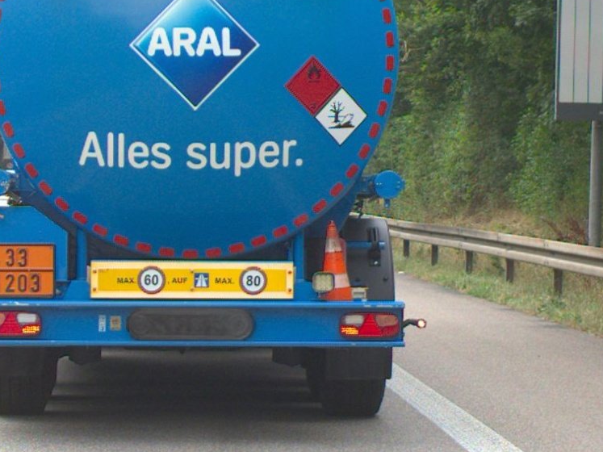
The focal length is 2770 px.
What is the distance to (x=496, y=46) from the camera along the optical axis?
204 feet

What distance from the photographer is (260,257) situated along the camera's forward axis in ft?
49.6

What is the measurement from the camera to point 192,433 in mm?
16052

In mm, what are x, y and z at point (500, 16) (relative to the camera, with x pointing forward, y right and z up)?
(52334, 3756, 3918)

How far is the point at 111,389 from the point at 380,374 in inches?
157

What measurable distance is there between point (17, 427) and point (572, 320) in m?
14.0

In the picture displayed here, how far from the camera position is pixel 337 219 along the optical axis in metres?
15.2

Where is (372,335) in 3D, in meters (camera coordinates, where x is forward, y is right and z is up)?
(14.83, 0.38, -0.58)

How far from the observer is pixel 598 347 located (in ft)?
81.9

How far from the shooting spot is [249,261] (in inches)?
598

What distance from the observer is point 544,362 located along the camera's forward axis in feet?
74.9

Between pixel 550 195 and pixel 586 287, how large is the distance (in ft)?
83.9

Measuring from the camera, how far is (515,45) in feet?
190

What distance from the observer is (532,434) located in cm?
1628

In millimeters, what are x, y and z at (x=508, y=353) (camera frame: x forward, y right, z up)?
(24028, 1786, -1097)
